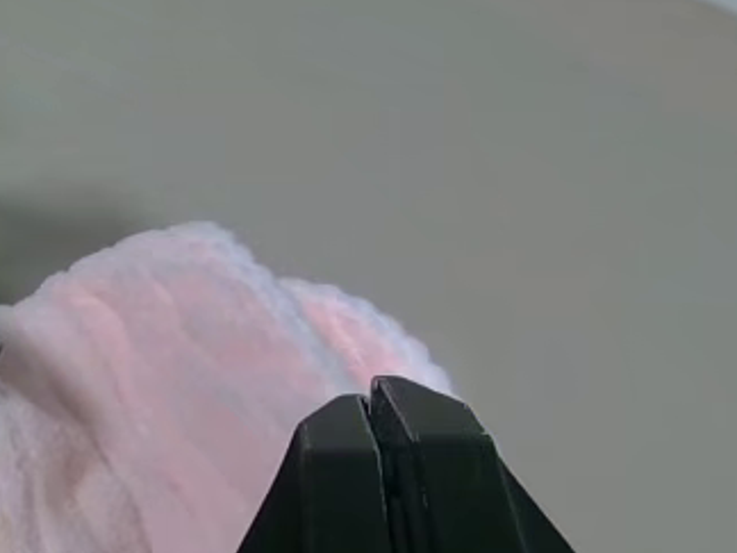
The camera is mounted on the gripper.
<question>Tell me the distance from the viewpoint to point (x=242, y=267). Measure in centimeters.</question>
<answer>22.7</answer>
<question>Tell me the distance from the viewpoint to point (x=144, y=456). Measure in centimeters.</question>
<answer>18.7</answer>
<question>Tell me the distance from the viewpoint to point (x=35, y=367). Measure in centimeters.</question>
<answer>19.5</answer>
<question>Tell me the distance from the viewpoint to point (x=169, y=490). Measure in centimeters.</question>
<answer>18.0</answer>
<question>Tell me the distance from the viewpoint to point (x=292, y=483). Measure in centimeters.</question>
<answer>7.3</answer>
<question>Tell me the distance from the viewpoint to point (x=112, y=296). Measure in centimeters.</question>
<answer>21.8</answer>
<question>Estimate the distance from the camera to point (x=451, y=449). Measure in centimeters.</question>
<answer>7.5</answer>
